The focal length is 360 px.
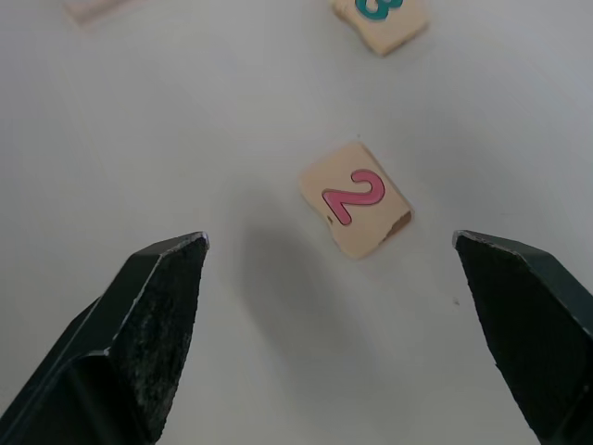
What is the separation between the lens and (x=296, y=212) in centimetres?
13.1

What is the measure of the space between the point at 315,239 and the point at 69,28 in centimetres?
13.0

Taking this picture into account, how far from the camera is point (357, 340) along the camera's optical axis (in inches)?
4.66

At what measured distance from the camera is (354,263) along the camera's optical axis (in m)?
0.126

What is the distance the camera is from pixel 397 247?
128 mm

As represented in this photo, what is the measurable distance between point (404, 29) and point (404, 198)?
0.075 meters

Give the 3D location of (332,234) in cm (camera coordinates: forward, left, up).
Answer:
(12.9, -1.3, -0.4)

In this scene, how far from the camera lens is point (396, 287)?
124 millimetres

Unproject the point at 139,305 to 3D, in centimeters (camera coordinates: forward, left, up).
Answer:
(6.2, 2.7, -1.4)

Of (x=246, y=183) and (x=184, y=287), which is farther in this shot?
(x=246, y=183)

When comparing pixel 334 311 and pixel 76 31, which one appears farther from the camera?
pixel 76 31

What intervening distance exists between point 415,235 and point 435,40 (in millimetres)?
87

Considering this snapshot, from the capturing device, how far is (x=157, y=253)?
7.3 centimetres

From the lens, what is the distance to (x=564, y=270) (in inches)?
2.69

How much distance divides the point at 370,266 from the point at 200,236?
5.9cm

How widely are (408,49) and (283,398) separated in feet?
0.465

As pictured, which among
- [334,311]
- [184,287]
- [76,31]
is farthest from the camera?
[76,31]

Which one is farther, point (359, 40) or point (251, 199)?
point (359, 40)

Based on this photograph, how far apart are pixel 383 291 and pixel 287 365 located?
40mm

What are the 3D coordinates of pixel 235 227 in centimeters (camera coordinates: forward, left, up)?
(12.8, 2.1, -0.2)

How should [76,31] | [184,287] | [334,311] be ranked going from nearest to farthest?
[184,287]
[334,311]
[76,31]

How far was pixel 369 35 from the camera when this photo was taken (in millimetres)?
149

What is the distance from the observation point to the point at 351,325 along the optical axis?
4.73 inches
